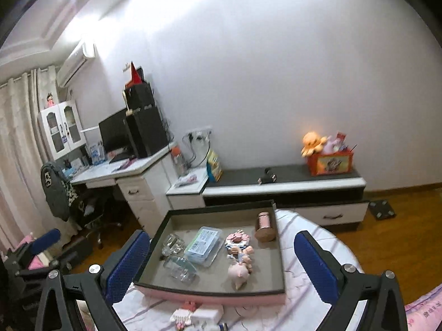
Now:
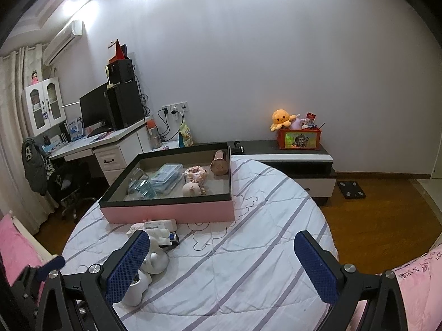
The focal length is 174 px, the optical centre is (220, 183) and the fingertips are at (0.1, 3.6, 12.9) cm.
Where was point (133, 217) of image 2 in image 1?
[173, 298]
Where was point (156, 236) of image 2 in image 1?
out of view
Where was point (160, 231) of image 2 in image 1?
[211, 330]
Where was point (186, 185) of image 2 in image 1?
[233, 269]
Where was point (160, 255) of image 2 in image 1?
out of view
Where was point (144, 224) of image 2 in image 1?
[189, 314]
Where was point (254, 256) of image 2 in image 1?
out of view
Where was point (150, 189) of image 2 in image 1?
[189, 268]
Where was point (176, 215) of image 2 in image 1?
[223, 303]
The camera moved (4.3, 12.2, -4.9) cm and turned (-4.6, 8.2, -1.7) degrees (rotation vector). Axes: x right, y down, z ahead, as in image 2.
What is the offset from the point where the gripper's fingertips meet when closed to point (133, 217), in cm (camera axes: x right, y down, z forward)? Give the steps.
Same point in image 1: (173, 298)
Lens distortion: too large to triangulate
Depth ≈ 31.0 cm
Right of the camera ≈ -17.3 cm
Down from the camera ≈ 6.8 cm
Offset = (right, down, depth) − fingertips = (-17.3, 6.8, 31.0) − (0.1, 3.6, 12.9) = (-17.4, 3.2, 18.1) cm
Between the fingers? no
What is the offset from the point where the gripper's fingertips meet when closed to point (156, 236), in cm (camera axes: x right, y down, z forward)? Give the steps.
Same point in image 1: out of view, so can't triangulate
Depth ≈ 22.1 cm
Right of the camera ≈ -8.8 cm
Down from the camera ≈ 7.4 cm
Offset = (right, down, depth) − fingertips = (-8.8, 7.4, 22.1) − (0.1, 3.6, 12.9) = (-8.9, 3.8, 9.2) cm
Between the fingers? no
